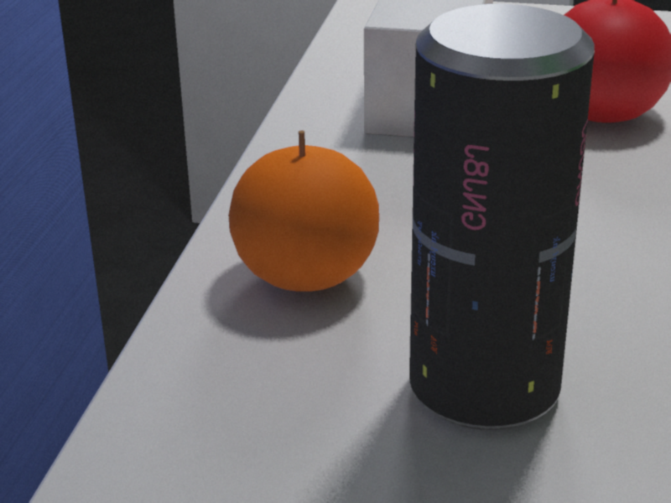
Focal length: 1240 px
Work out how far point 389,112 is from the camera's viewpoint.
60.8 cm
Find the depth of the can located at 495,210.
37.0 cm
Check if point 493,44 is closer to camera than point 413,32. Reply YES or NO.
YES
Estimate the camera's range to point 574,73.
35.5 cm
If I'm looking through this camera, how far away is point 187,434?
41.8 cm
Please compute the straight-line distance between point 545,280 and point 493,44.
7.7 cm
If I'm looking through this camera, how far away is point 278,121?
63.2 cm
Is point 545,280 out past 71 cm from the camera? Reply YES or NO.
NO
